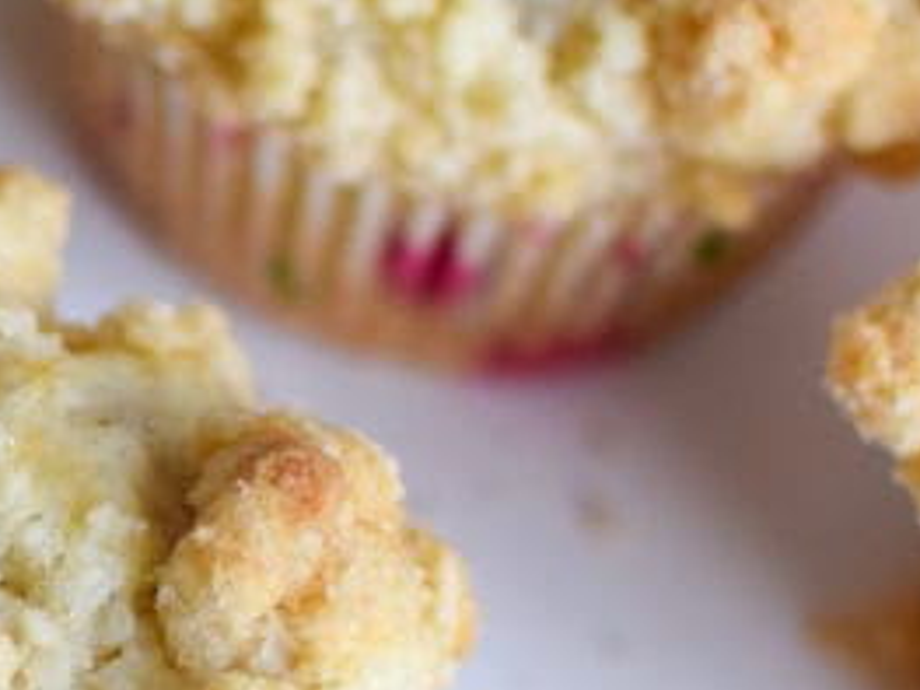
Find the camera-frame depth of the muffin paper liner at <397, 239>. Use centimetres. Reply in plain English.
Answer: Looks like 35.8 cm.
